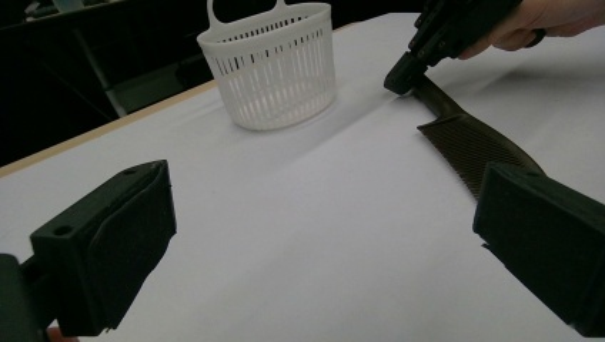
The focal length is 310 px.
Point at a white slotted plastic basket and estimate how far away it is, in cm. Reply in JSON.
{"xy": [267, 50], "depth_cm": 27.7}
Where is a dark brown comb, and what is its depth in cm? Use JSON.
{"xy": [470, 143], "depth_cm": 24.0}
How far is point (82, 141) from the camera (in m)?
0.38
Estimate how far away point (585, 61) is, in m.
0.34
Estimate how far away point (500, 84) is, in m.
0.33
